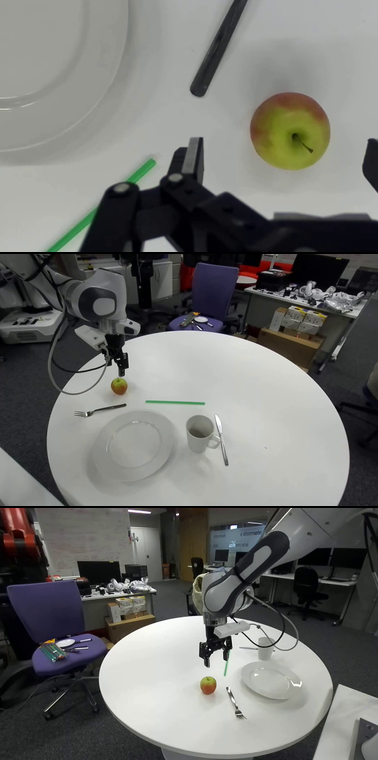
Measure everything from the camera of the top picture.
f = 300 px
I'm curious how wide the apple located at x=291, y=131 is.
Close to 6.5 centimeters.
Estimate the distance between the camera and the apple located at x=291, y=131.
Roughly 23.6 centimeters.
